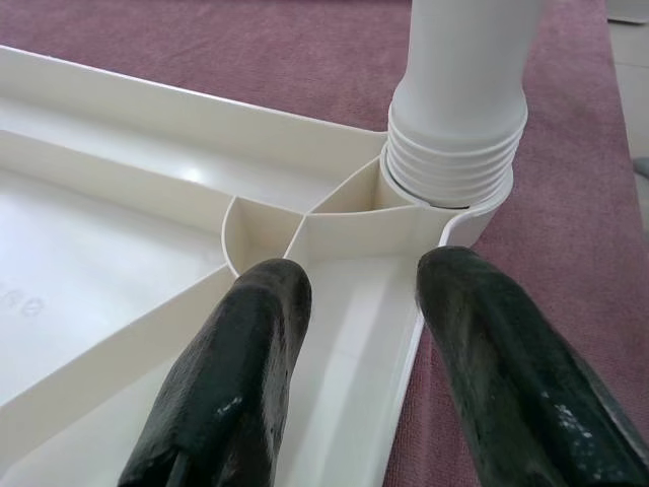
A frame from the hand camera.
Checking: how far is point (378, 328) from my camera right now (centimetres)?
~18.6 centimetres

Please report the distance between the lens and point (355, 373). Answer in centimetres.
~17.4 centimetres

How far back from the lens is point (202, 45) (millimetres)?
~350 millimetres

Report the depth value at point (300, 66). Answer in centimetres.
~33.0 centimetres

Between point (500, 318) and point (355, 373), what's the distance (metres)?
~0.118 metres

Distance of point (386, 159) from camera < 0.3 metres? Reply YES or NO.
YES

